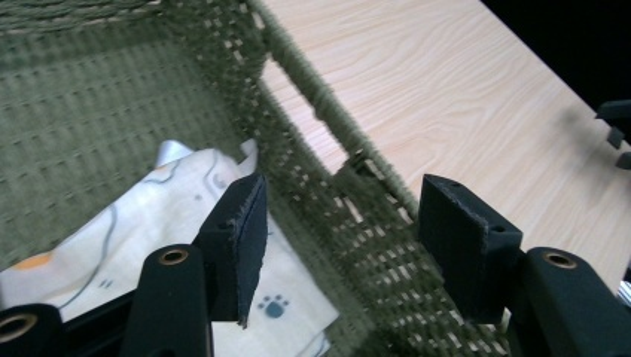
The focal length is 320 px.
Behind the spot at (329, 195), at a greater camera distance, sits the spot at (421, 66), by 20.1 centimeters.
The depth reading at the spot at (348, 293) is 23.7 centimeters.
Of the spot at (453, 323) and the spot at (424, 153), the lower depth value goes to the spot at (453, 323).
